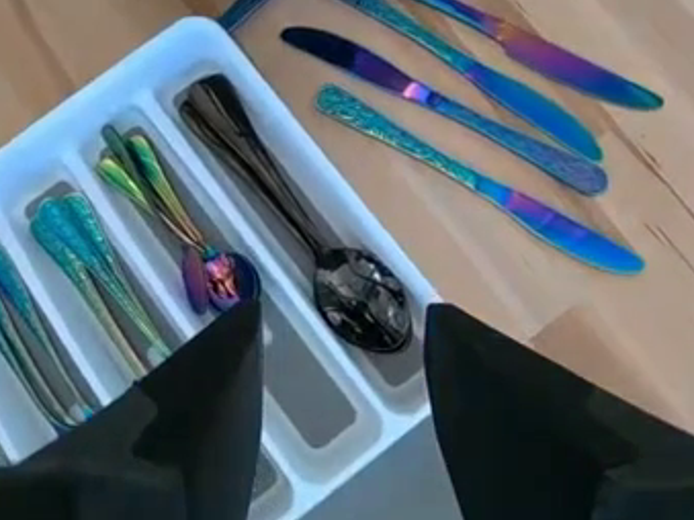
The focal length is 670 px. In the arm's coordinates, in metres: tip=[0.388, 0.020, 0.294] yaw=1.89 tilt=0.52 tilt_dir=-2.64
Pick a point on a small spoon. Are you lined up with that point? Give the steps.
Small spoon: at (359, 291)
Going straight down, the gripper lands at: (352, 323)
Offset right in the picture ≈ 0.004 m
Offset up in the picture ≈ 0.018 m
Picture right, in the arm's axes = (cos(yaw), sin(yaw)) = (cos(1.89), sin(1.89)) = (-0.314, 0.949)
Picture up, in the arm's axes = (-sin(yaw), cos(yaw)) = (-0.949, -0.314)
Move = offset right × picture right + offset up × picture up = 0.004 × (-0.314, 0.949) + 0.018 × (-0.949, -0.314) = (-0.018, -0.002) m
New position = tip + move = (0.388, 0.020) + (-0.018, -0.002) = (0.370, 0.018) m
Length of the move = √((-0.018)² + (-0.002)²) = 0.018 m
Lined up (within 0.02 m)? 0.018 < 0.02, so yes
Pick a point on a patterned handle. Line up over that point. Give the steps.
Patterned handle: at (555, 160)
Going straight down, the gripper lands at: (352, 323)
Offset right in the picture ≈ 0.128 m
Offset up in the picture ≈ 0.102 m
Picture right, in the arm's axes = (cos(yaw), sin(yaw)) = (cos(1.89), sin(1.89)) = (-0.314, 0.949)
Picture up, in the arm's axes = (-sin(yaw), cos(yaw)) = (-0.949, -0.314)
Move = offset right × picture right + offset up × picture up = 0.128 × (-0.314, 0.949) + 0.102 × (-0.949, -0.314) = (-0.137, 0.089) m
New position = tip + move = (0.388, 0.020) + (-0.137, 0.089) = (0.251, 0.109) m
Length of the move = √((-0.137)² + 0.089²) = 0.163 m
Lined up already (within 0.02 m)? 0.163 ≥ 0.02, so no
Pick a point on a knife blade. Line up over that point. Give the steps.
Knife blade: at (318, 44)
Going straight down, the gripper lands at: (352, 323)
Offset right in the picture ≈ -0.021 m
Offset up in the picture ≈ 0.181 m
Picture right, in the arm's axes = (cos(yaw), sin(yaw)) = (cos(1.89), sin(1.89)) = (-0.314, 0.949)
Picture up, in the arm's axes = (-sin(yaw), cos(yaw)) = (-0.949, -0.314)
Move = offset right × picture right + offset up × picture up = -0.021 × (-0.314, 0.949) + 0.181 × (-0.949, -0.314) = (-0.165, -0.077) m
New position = tip + move = (0.388, 0.020) + (-0.165, -0.077) = (0.223, -0.057) m
Length of the move = √((-0.165)² + (-0.077)²) = 0.182 m
Lined up already (within 0.02 m)? 0.182 ≥ 0.02, so no
